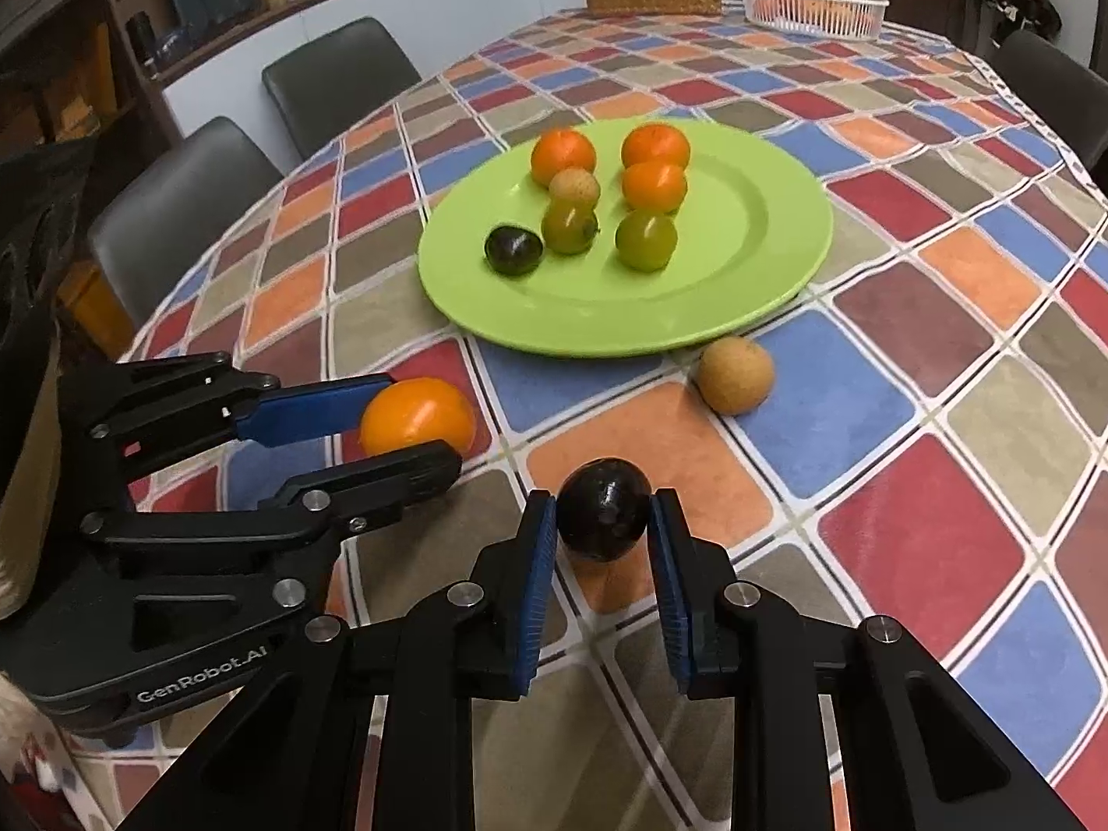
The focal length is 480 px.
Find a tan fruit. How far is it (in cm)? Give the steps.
Pixel: (736, 375)
Edges: (704, 403), (761, 346)
Apparent span = √((761 − 704)² + (403 − 346)²) = 81 px
Physical span ≈ 2.8 cm
Distance = focal length × physical span / apparent span = 480 × 2.8 / 81 = 16.6 cm
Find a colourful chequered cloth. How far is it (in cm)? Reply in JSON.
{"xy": [945, 398], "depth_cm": 15.7}
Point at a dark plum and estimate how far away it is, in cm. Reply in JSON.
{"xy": [602, 511], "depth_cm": 11.4}
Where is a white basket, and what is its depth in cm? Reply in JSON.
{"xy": [813, 2], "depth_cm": 50.6}
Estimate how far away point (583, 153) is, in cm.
25.5
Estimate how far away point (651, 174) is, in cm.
22.8
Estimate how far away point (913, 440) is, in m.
0.149
